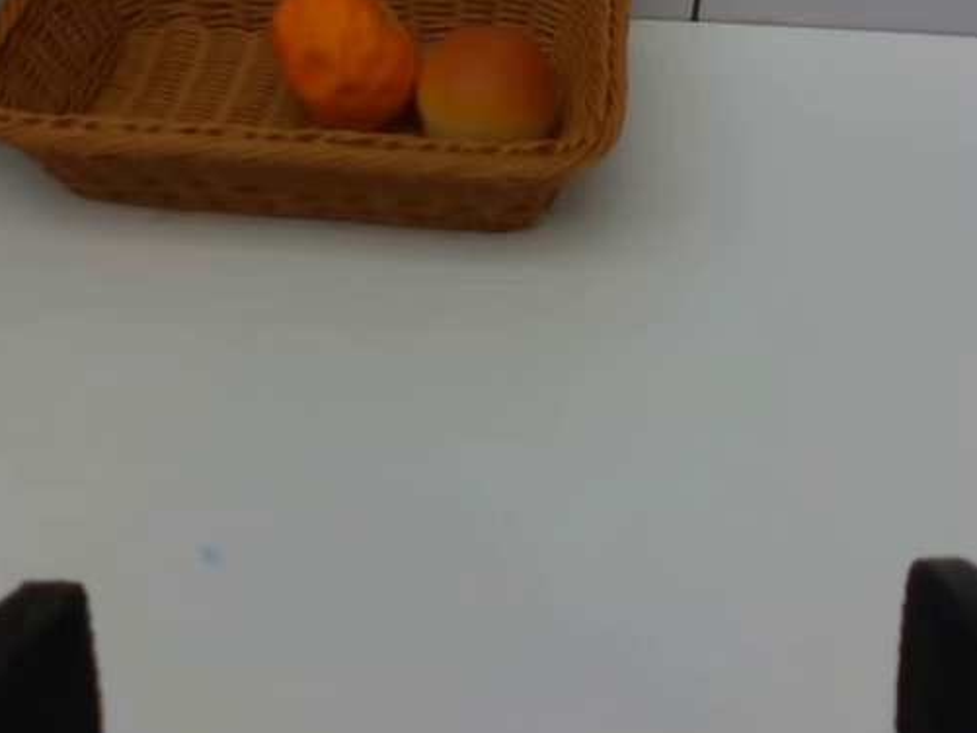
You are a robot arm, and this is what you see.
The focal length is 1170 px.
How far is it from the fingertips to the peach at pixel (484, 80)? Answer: 39.6 cm.
